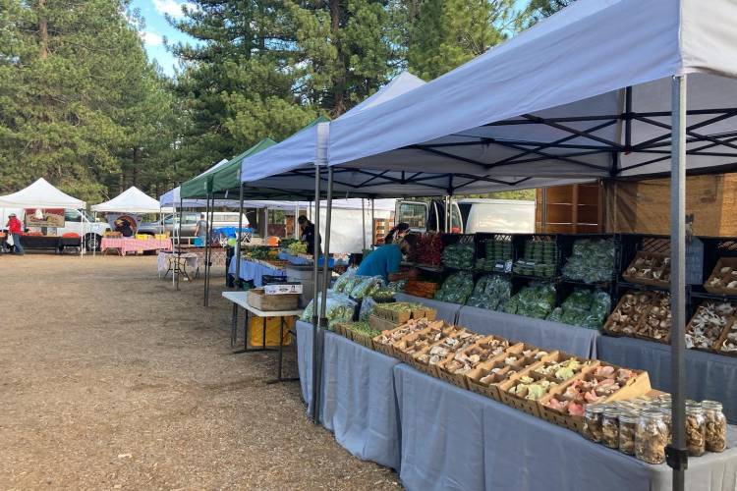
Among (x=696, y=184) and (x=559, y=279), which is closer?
(x=559, y=279)

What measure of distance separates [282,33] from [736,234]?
66.4 ft

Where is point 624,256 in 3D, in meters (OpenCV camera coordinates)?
(2.04, 0.09, 4.59)

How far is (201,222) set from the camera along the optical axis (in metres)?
27.2

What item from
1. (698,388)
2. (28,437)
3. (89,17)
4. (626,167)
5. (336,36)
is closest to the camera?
(698,388)

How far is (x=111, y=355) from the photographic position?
6.86m

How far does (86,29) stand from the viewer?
32156 millimetres

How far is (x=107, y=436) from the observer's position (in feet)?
14.2

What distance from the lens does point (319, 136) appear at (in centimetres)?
461

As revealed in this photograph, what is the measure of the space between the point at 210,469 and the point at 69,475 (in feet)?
2.91

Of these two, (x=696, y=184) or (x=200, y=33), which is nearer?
(x=696, y=184)

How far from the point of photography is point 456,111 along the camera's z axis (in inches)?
117

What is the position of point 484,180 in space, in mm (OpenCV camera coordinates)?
(1610, -903, 7961)

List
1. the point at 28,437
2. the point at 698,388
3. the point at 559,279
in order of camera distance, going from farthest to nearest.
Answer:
1. the point at 559,279
2. the point at 28,437
3. the point at 698,388

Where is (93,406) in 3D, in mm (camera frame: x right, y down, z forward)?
(-2394, 1400, 5020)

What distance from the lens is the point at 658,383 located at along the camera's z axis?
3891mm

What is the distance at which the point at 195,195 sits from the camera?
437 inches

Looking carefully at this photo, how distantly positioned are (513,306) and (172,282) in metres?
11.5

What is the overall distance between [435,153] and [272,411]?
273 centimetres

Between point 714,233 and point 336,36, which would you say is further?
point 336,36

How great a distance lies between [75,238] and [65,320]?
54.5ft

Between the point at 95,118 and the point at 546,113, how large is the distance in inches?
1258

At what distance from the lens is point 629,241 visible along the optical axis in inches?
182
